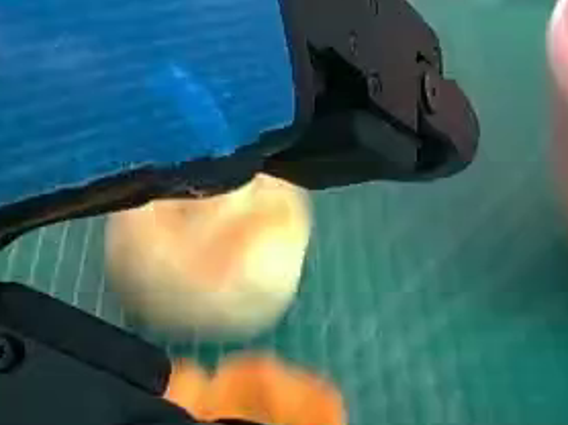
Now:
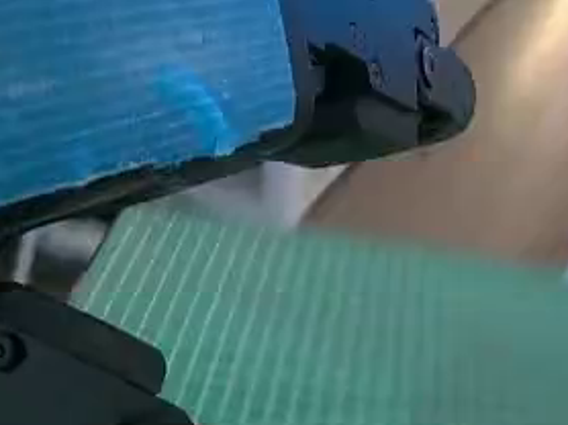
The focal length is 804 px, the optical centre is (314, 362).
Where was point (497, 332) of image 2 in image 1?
hidden
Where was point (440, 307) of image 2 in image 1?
hidden
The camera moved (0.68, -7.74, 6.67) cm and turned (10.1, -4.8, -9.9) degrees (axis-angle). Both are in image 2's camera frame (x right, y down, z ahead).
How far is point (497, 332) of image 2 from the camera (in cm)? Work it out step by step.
In image 1: hidden, so can't triangulate
Estimated depth ≈ 42.2 cm
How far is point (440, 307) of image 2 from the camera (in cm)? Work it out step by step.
In image 1: hidden, so can't triangulate
Estimated depth ≈ 43.2 cm
